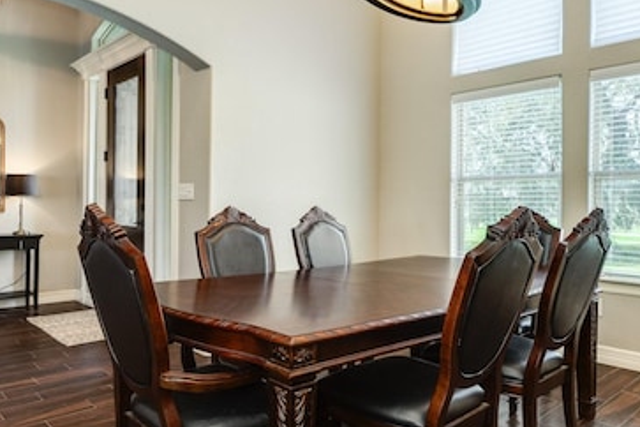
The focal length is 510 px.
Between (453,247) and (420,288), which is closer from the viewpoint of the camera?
(420,288)

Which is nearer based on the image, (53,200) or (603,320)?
(603,320)

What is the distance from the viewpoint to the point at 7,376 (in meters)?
3.21

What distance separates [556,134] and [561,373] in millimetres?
2292

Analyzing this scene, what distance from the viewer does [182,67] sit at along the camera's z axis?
3888 millimetres

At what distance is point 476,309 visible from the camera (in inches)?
65.1

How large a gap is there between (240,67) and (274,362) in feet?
9.46

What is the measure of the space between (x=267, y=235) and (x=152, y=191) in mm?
2156

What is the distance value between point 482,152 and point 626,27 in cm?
131

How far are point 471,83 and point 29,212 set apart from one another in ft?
15.4

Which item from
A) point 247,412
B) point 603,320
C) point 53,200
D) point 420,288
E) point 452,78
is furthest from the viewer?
point 53,200

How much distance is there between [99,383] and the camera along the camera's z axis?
10.3 feet

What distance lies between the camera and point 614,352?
380cm

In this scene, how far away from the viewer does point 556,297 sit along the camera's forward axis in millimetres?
2114

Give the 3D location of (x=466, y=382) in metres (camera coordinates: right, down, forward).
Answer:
(0.46, 0.54, 1.69)

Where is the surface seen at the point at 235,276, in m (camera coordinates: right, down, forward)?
(-0.44, 0.32, 2.59)

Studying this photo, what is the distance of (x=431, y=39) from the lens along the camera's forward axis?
4722mm

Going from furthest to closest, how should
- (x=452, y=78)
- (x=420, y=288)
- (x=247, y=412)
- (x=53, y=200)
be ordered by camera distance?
(x=53, y=200) → (x=452, y=78) → (x=420, y=288) → (x=247, y=412)

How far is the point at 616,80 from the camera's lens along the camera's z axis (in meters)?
3.77

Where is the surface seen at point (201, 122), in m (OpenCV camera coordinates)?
(-0.88, -0.67, 3.72)

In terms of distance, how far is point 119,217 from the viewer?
17.1 feet

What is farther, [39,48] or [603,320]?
[39,48]

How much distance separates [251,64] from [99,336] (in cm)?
258
